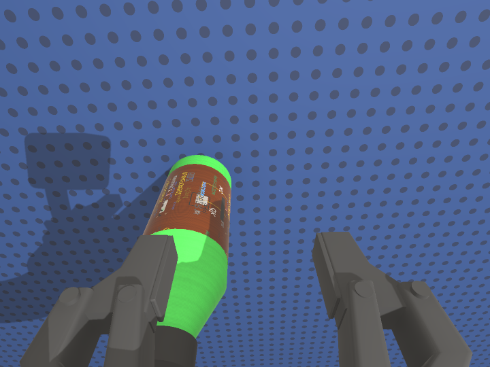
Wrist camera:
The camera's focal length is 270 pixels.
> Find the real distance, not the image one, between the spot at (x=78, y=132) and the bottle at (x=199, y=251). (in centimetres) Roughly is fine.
15 cm.
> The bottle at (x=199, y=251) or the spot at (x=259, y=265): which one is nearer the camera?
The bottle at (x=199, y=251).
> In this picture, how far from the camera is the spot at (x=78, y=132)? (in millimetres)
205 mm.
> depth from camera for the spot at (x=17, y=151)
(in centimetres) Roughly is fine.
21 cm.
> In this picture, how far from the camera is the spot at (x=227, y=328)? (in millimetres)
360 mm.
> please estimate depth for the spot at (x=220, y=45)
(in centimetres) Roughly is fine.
17 cm.
